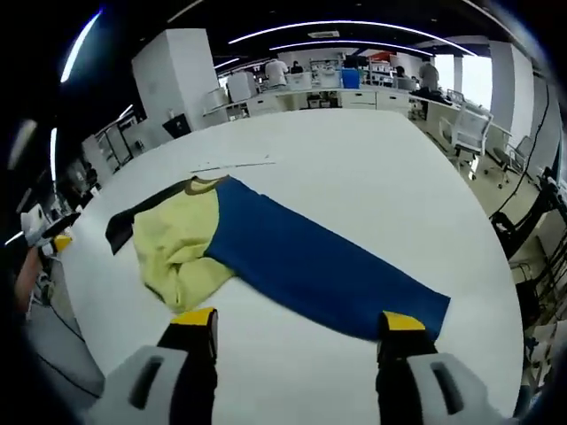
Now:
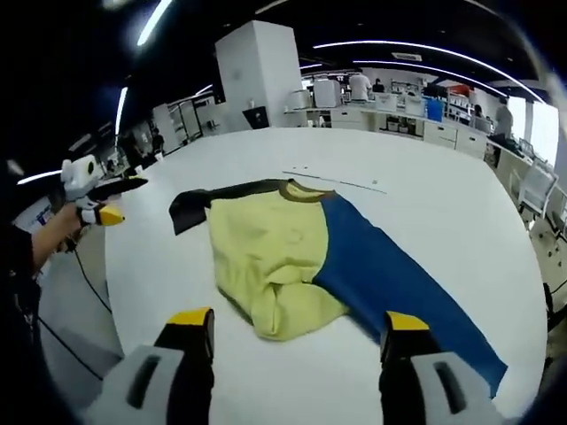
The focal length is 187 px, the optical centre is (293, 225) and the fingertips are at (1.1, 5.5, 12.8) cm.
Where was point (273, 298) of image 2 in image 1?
[174, 276]
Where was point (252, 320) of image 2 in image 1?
[163, 298]
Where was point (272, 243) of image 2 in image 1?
[174, 233]
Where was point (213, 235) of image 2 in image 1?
[135, 243]
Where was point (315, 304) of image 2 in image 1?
[208, 272]
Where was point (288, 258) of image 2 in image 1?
[183, 240]
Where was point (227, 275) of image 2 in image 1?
[147, 270]
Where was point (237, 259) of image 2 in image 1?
[151, 255]
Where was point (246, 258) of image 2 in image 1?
[156, 251]
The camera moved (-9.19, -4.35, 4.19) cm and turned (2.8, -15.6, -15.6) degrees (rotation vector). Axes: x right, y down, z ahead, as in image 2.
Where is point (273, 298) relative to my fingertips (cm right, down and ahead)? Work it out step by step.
Same point in image 1: (174, 276)
Lens distortion: too large to triangulate
Depth ≈ 20.8 cm
Right of the camera ≈ -2.4 cm
Down from the camera ≈ 8.6 cm
Offset = (right, down, depth) - fingertips = (-2.4, 8.6, 20.8) - (1.1, 5.5, 12.8) = (-3.5, 3.1, 8.0) cm
Between the fingers? no
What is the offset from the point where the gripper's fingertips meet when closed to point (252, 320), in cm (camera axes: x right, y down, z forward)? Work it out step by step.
Same point in image 1: (163, 298)
Lens distortion: too large to triangulate
Depth ≈ 18.7 cm
Right of the camera ≈ -4.6 cm
Down from the camera ≈ 10.7 cm
Offset = (right, down, depth) - fingertips = (-4.6, 10.7, 18.7) - (1.1, 5.5, 12.8) = (-5.7, 5.2, 5.9) cm
Between the fingers? no
